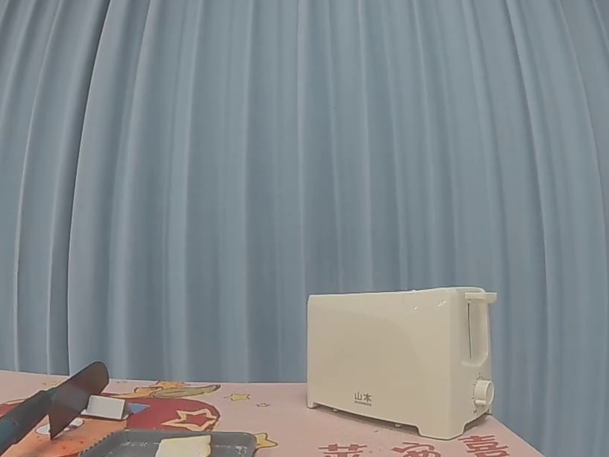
The estimated width of the cream toaster is 15.0 cm.
The actual length of the cream toaster is close to 23.8 cm.
Relative to the camera, the cream toaster sits at a depth of 43.0 cm.
